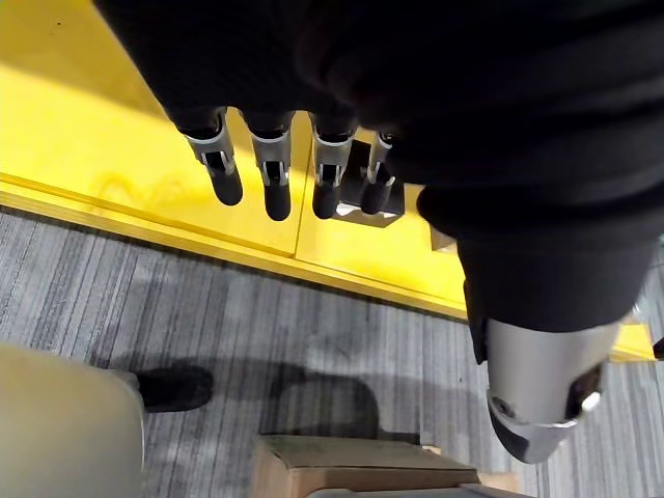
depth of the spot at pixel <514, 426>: 3.6 inches
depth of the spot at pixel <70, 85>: 14.0 inches
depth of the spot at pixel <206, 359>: 21.3 inches
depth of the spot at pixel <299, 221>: 17.8 inches
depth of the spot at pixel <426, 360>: 27.9 inches
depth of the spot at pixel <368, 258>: 19.3 inches
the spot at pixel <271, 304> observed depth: 23.8 inches
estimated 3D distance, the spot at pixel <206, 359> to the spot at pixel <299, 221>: 11.7 inches
